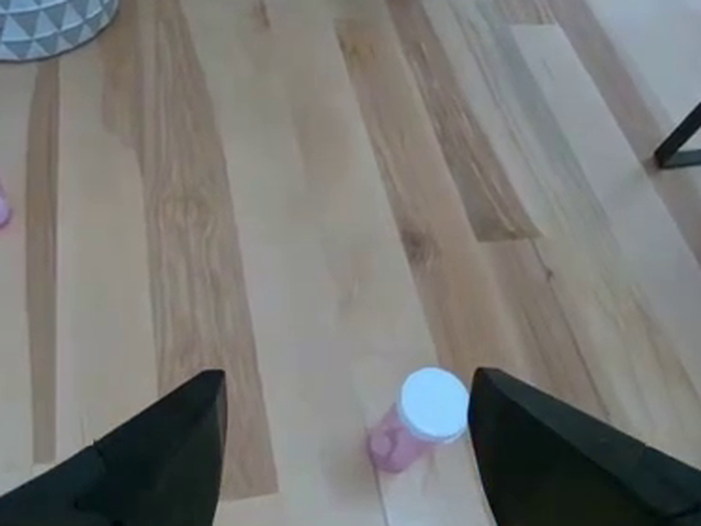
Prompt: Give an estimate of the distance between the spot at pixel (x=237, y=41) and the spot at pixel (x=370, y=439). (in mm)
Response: roughly 269 mm

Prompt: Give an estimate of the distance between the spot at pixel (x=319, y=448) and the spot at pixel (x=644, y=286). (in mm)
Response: roughly 209 mm

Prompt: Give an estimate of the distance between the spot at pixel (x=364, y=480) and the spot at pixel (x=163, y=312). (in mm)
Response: roughly 121 mm

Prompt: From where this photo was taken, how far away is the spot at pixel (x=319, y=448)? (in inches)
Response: roughly 10.3 in

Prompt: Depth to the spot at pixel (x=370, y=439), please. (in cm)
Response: roughly 26.7 cm

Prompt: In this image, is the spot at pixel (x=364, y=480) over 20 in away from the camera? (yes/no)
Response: no

